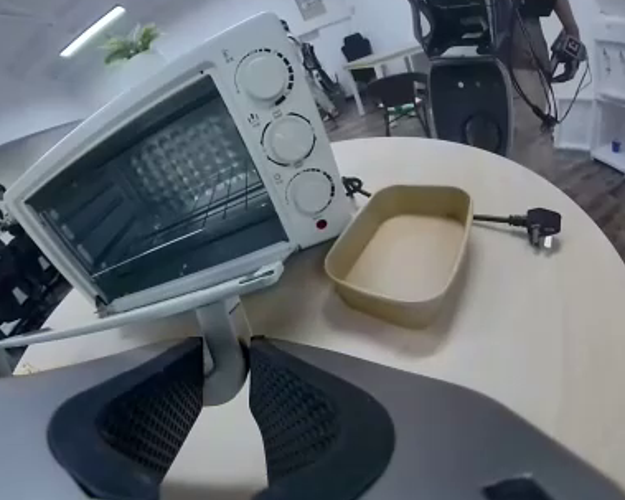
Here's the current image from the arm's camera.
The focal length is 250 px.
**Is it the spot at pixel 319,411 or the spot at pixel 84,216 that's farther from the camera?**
The spot at pixel 84,216

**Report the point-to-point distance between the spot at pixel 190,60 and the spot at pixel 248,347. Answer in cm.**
Approximately 23 cm

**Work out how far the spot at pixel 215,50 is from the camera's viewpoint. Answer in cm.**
Approximately 16 cm

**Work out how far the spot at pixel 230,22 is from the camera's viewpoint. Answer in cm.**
Approximately 287 cm

